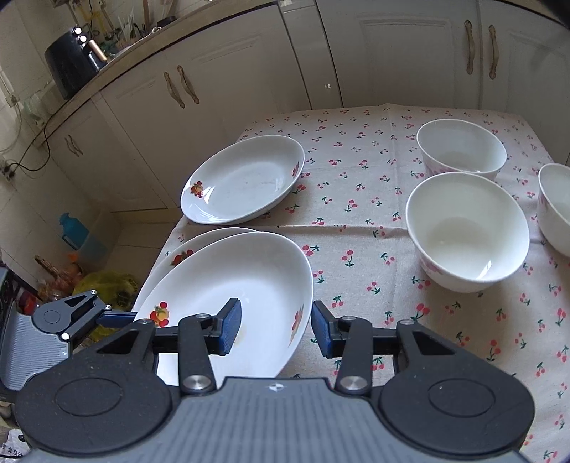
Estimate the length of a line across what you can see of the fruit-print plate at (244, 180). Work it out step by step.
True span ≈ 18.0 cm
Edge pixels: (182, 211), (304, 151)
Span in the image = √((304 − 182)² + (211 − 151)²) = 136 px
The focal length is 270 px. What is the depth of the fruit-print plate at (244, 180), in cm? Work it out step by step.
Depth = focal length × true span / span in the image = 270 × 18.0 / 136 = 35.7 cm
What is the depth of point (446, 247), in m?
0.22
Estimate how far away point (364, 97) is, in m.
0.58
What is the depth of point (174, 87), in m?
0.69
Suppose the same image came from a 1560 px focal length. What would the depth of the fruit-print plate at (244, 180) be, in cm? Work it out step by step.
Depth = focal length × true span / span in the image = 1560 × 18.0 / 136 = 206.5 cm
